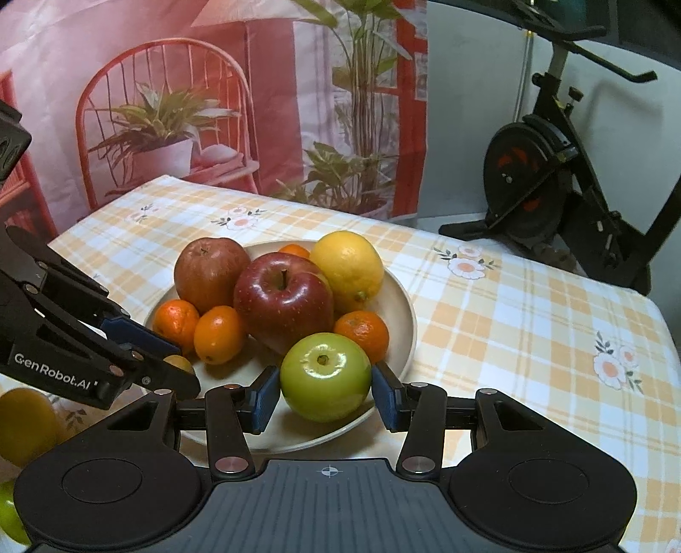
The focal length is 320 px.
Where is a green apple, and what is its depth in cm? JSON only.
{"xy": [326, 377], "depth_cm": 13.0}
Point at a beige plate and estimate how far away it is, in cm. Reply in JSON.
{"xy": [400, 298], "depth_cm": 22.2}
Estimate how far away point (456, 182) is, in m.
1.287
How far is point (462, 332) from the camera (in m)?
0.227
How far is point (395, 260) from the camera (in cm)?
30.4
